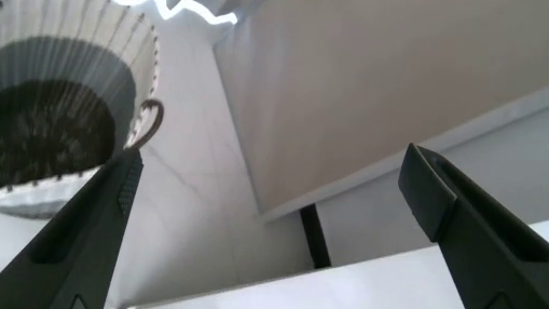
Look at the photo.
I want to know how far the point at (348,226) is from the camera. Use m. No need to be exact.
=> 1.25 meters
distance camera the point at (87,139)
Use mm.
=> 946 millimeters
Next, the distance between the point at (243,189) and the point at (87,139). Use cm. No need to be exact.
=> 58 centimeters
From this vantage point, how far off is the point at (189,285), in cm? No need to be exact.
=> 104 centimeters
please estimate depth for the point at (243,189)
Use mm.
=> 1310 millimeters
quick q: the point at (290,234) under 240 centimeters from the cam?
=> yes
